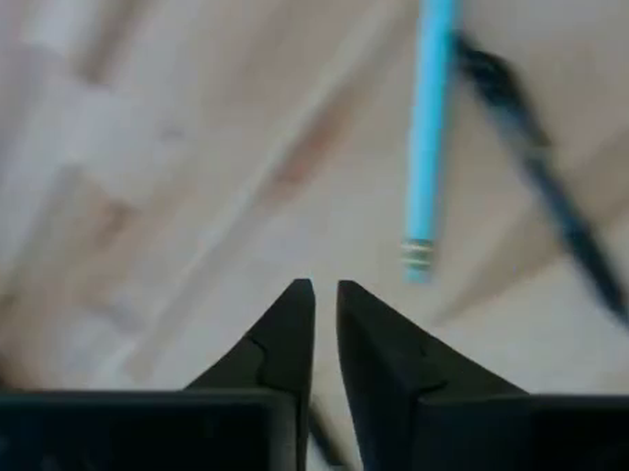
Q: Drag the black pen at <487, 71> horizontally toward the nearest side edge of the frame. Which of its sides is at the back, left or right?
A: Left
Q: If the gripper was sweeping leftward in the camera view to line up with the black pen at <487, 71> and stopped now, which describes its error, overshot or stopped short?
A: Overshot
